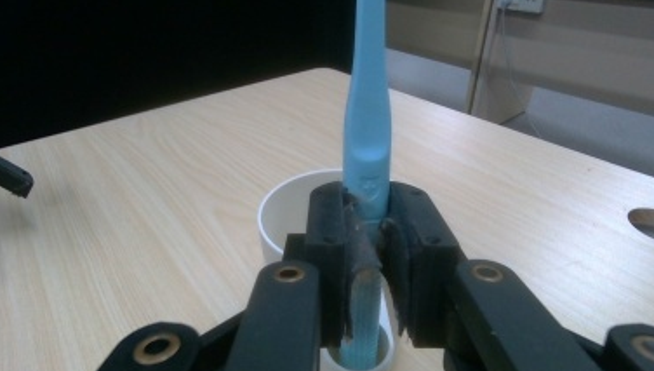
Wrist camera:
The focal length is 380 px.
the blue toothbrush @ (366, 110)-the point at (639, 68) closer to camera: the blue toothbrush @ (366, 110)
the point at (293, 148)-the point at (152, 249) closer to camera: the point at (152, 249)
the point at (26, 258)-the point at (604, 126) closer to camera: the point at (26, 258)
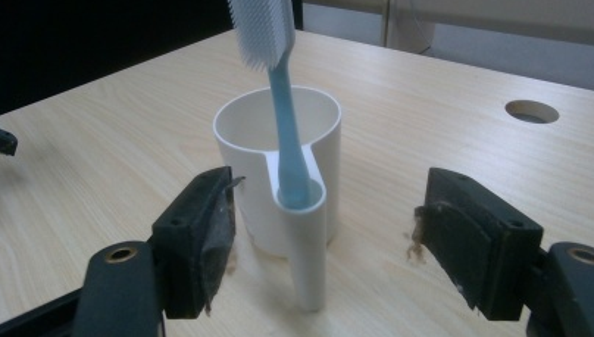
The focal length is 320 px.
the point at (249, 320)-the blue toothbrush @ (283, 115) closer to camera: the blue toothbrush @ (283, 115)
the point at (97, 119)-the point at (358, 224) closer to camera: the point at (358, 224)
the point at (327, 159)-the point at (112, 64) closer to camera: the point at (327, 159)
